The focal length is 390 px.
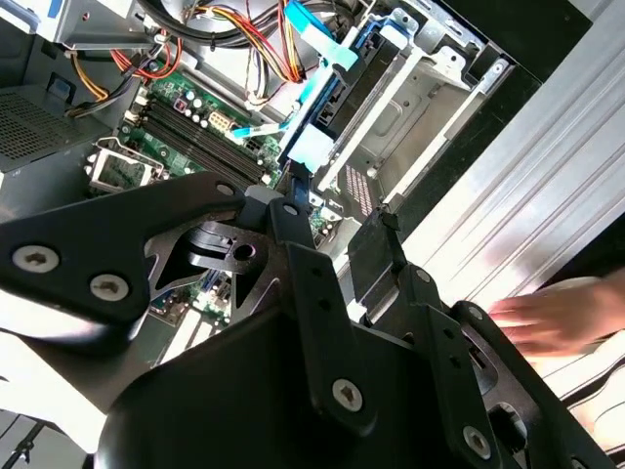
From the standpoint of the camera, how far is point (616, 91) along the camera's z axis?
36.8 cm

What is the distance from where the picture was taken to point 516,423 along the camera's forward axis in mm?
93

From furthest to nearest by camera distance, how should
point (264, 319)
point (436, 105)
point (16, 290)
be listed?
point (436, 105)
point (264, 319)
point (16, 290)

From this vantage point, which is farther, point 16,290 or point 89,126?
point 89,126

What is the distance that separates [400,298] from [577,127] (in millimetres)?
385

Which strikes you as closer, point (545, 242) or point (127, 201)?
point (127, 201)

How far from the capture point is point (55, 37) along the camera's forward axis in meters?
0.231

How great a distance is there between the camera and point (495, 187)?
0.418 metres

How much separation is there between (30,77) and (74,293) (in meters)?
0.444

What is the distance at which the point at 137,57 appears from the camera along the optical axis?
0.337 m

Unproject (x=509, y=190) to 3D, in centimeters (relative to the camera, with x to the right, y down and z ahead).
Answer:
(21.6, -4.6, 41.9)

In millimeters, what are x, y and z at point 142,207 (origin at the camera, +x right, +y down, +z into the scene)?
(-38, -6, 86)

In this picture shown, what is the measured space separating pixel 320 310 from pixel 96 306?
4.1cm

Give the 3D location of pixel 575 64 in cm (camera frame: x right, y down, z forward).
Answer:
(25.0, -15.8, 36.1)

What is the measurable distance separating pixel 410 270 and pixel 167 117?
0.341 m

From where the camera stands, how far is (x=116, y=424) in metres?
0.053

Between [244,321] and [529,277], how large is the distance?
0.477m

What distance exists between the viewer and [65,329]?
6.1 cm

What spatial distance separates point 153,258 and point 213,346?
0.090ft

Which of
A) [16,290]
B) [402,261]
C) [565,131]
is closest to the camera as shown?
[16,290]

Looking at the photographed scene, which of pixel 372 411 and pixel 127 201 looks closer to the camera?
pixel 372 411

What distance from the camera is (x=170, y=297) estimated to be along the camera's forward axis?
0.478 metres

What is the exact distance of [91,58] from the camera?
0.380m
